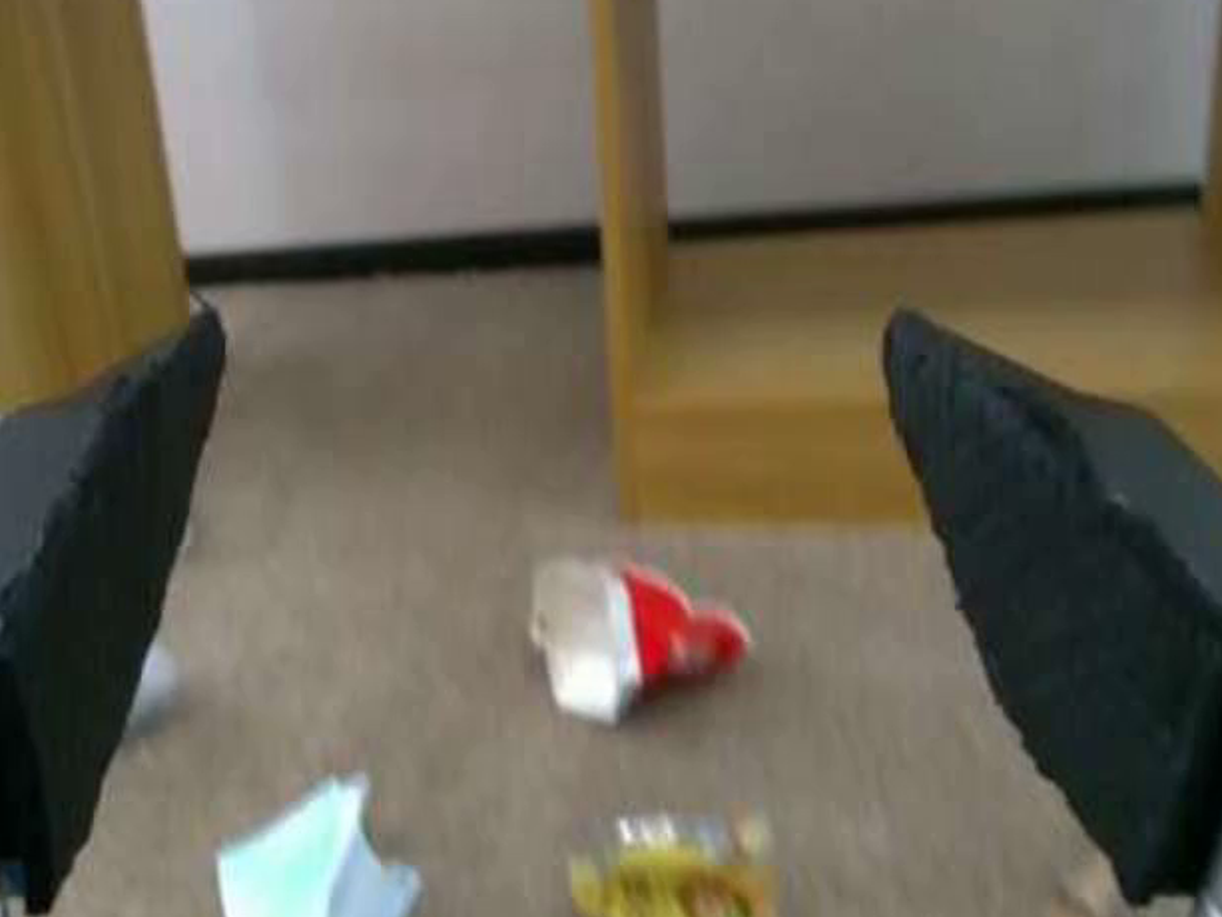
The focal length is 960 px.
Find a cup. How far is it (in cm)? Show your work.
Pixel: (632, 636)
Opposite edges: (531, 632), (739, 660)
Apparent span = √((739 − 531)² + (660 − 632)²) = 210 px
True span ≈ 14.1 cm
Distance from the camera = focal length × true span ÷ apparent span = 960 × 14.1 ÷ 210 = 64.5 cm
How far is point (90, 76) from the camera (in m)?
1.158
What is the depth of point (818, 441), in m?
0.760
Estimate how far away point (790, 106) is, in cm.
130.1
